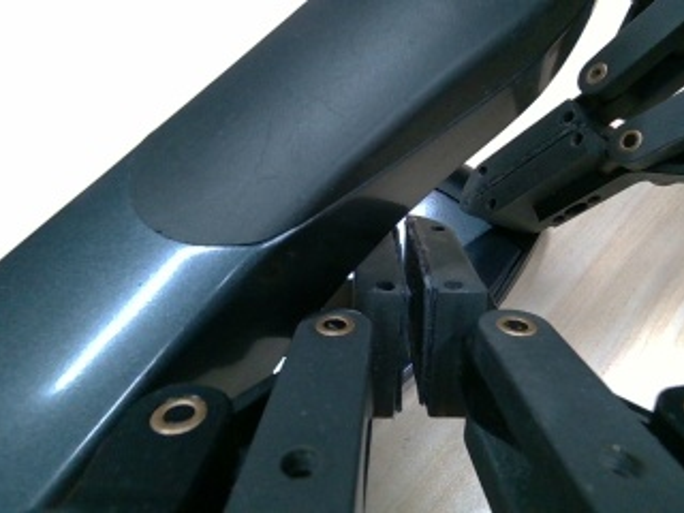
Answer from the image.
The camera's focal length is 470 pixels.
Q1. please estimate depth for the spot at pixel (460, 45)
Answer in a sentence.
A1. The distance from the camera to the spot at pixel (460, 45) comes out to 6.5 centimetres.

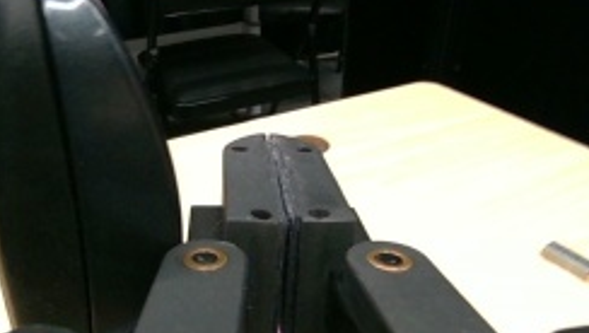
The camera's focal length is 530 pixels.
Q2. please estimate depth for the spot at pixel (578, 27)
Answer in a sentence.
A2. The distance from the camera to the spot at pixel (578, 27) comes out to 115.3 centimetres.

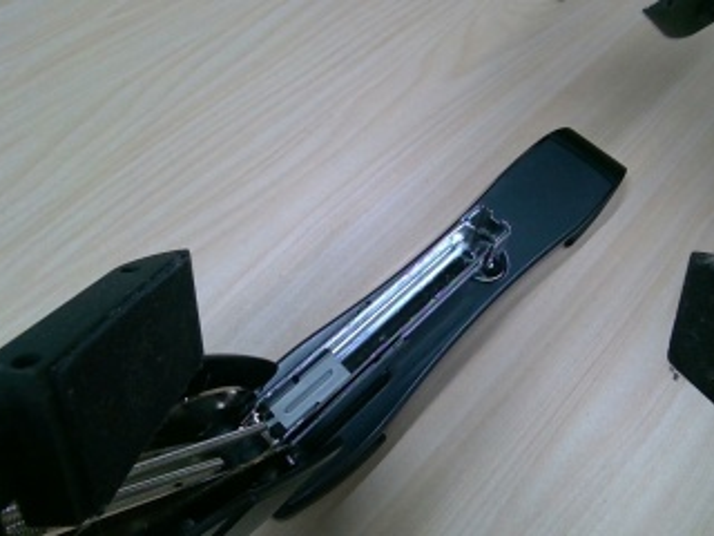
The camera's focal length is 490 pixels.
Q3. please estimate depth for the spot at pixel (619, 106)
Answer in a sentence.
A3. The distance from the camera to the spot at pixel (619, 106) comes out to 28.0 centimetres.

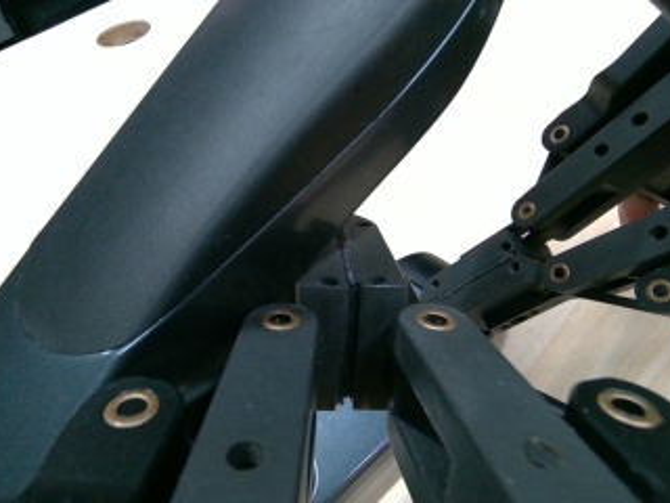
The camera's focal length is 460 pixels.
Q4. please estimate depth for the spot at pixel (3, 59)
Answer in a sentence.
A4. The distance from the camera to the spot at pixel (3, 59) comes out to 38.2 centimetres.

